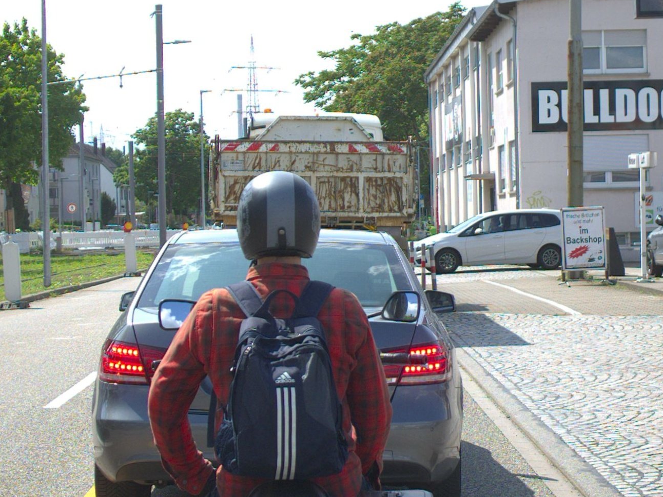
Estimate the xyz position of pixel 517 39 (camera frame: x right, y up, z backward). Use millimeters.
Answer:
(5723, 6401, -54096)

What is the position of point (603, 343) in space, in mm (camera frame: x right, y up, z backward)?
(3107, -1082, -20030)

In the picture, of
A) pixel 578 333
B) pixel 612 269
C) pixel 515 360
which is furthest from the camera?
pixel 612 269

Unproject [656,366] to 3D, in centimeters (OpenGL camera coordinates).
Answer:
(312, -113, -1685)

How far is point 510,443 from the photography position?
39.5 feet

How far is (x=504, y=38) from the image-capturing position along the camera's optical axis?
57962mm

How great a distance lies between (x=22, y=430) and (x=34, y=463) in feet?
5.65

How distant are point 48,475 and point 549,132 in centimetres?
3999

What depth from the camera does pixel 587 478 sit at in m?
10.3

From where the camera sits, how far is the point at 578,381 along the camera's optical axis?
15764mm

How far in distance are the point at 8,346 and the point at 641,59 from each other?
31938 millimetres

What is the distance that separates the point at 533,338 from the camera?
69.7 feet

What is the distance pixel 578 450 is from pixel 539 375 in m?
4.99

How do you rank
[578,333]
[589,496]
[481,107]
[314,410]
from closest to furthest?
1. [314,410]
2. [589,496]
3. [578,333]
4. [481,107]

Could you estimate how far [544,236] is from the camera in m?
46.4

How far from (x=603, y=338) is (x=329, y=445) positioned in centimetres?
1657

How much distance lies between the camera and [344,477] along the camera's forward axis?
15.2 feet

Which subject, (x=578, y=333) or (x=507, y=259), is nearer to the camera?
(x=578, y=333)

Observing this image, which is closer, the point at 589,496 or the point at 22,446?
the point at 589,496

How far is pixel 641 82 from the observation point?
4944 cm

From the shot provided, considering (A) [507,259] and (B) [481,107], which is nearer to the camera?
(A) [507,259]

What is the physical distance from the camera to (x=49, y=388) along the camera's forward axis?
1561cm

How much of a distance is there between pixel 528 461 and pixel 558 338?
10.1 m
